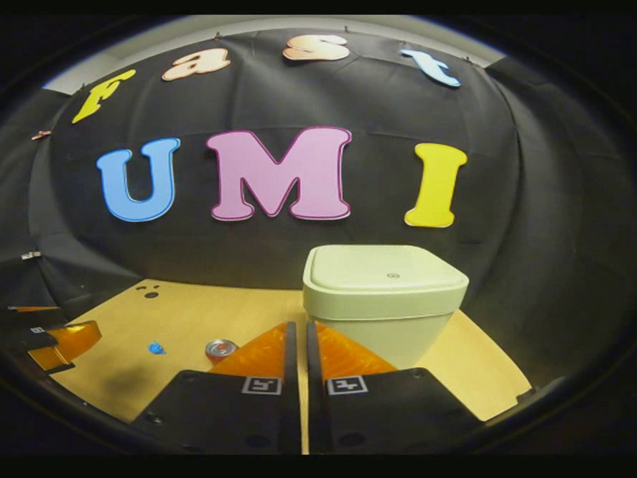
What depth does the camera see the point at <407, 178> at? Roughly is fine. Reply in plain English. The z-distance from the camera to the point at <407, 178> is 572 millimetres.
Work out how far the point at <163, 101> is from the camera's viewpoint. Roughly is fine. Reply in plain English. The depth of the point at <163, 101> is 421 millimetres.
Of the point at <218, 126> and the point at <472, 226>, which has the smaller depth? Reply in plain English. In the depth comparison of the point at <218, 126> and the point at <472, 226>, the closer one is the point at <218, 126>.
